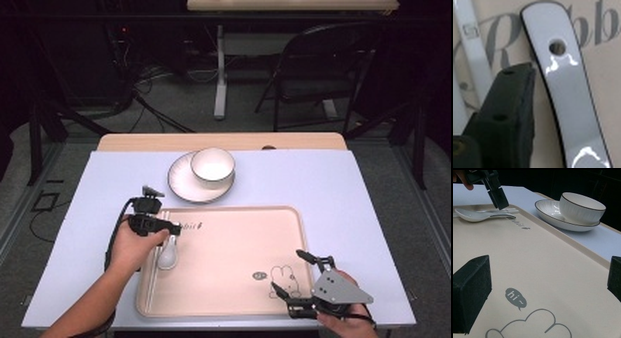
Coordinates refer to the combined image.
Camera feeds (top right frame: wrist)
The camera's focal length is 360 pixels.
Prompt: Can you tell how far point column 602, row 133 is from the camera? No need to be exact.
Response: The depth at point column 602, row 133 is 132 mm.

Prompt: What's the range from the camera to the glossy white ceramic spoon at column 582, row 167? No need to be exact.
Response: In this image, the depth of the glossy white ceramic spoon at column 582, row 167 is roughly 121 mm.

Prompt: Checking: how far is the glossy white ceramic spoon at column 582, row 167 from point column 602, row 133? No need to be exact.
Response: The glossy white ceramic spoon at column 582, row 167 and point column 602, row 133 sit about 18 mm from each other.

